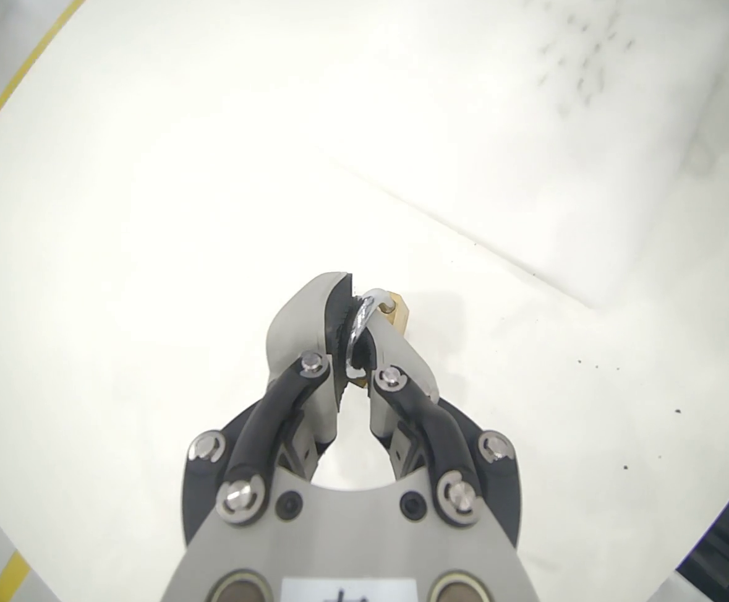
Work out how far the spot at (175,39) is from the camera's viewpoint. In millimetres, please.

194

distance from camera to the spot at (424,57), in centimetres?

17.7

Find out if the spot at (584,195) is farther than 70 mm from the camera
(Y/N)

Y

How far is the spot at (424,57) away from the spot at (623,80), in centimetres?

12.2

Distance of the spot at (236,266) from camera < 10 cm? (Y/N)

N

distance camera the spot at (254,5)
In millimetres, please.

189

